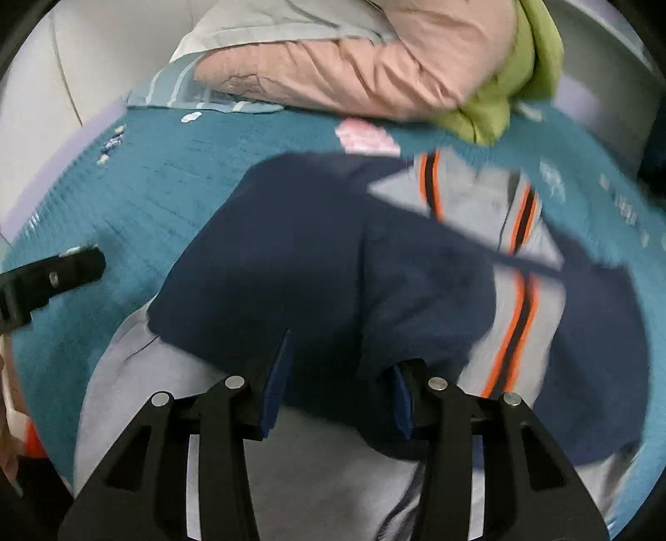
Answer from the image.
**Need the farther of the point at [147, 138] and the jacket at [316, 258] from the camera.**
the point at [147, 138]

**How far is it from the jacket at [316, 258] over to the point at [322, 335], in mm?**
47 millimeters

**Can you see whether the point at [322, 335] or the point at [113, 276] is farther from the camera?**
the point at [113, 276]

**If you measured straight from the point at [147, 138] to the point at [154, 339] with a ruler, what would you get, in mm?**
334 millimeters

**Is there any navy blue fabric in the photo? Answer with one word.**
Yes

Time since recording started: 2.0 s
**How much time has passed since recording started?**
2.0 seconds

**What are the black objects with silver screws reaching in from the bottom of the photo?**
They are the fingers of a gripper.

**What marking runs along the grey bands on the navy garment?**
The grey bands have orange and black stripes running along them.

